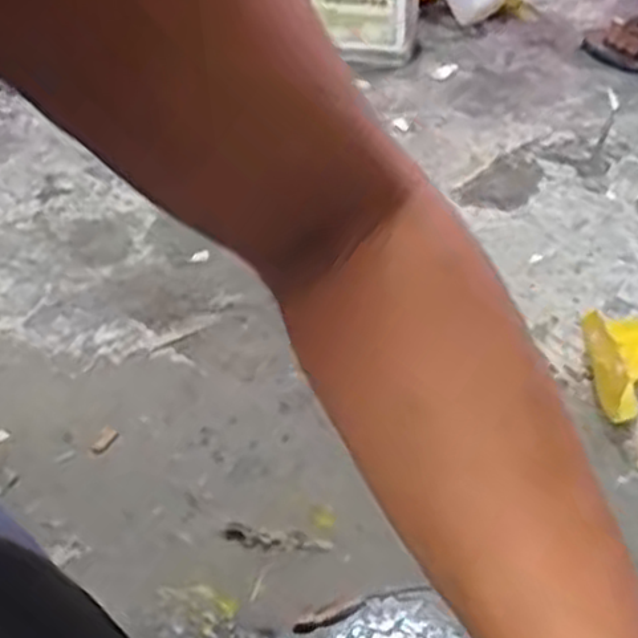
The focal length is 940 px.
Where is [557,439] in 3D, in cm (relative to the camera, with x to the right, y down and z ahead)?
(7.7, 3.9, 29.8)

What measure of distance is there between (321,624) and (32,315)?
49.0 centimetres

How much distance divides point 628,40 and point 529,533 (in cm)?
121.7

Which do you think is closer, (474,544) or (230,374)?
(474,544)

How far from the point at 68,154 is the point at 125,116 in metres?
1.046

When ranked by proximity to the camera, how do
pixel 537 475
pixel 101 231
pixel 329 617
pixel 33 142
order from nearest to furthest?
pixel 537 475 < pixel 329 617 < pixel 101 231 < pixel 33 142

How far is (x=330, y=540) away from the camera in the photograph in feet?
2.513

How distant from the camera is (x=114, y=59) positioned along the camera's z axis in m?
0.242

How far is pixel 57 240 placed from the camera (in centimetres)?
112.1

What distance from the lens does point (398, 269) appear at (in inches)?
12.09

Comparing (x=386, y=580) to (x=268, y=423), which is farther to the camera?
(x=268, y=423)

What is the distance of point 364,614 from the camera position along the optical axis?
0.705m

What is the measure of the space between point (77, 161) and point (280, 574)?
69.3cm

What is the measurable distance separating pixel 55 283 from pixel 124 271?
7.4cm

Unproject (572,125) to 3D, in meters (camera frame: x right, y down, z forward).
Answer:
(0.335, -0.256, 1.235)

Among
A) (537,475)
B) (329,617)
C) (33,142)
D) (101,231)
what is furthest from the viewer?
(33,142)

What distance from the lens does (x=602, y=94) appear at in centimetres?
128.4

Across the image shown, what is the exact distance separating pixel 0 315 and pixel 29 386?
11.1 centimetres

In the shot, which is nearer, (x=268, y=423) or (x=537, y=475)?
(x=537, y=475)

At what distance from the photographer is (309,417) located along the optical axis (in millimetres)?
864

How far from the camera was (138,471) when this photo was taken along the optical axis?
2.751ft

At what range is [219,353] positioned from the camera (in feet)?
3.080

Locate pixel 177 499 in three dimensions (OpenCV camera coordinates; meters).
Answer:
(-0.121, 0.154, 0.809)
